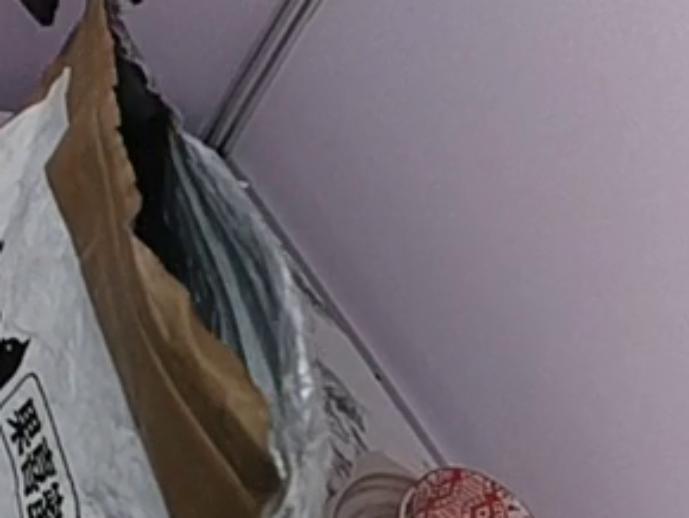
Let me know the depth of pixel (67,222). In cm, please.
15.2 centimetres
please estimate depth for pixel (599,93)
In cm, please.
69.3 centimetres
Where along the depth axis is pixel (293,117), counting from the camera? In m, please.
0.954 metres
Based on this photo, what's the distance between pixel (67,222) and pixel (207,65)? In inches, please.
33.3 inches
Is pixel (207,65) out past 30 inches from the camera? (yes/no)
Yes
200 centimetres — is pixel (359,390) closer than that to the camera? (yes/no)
Yes
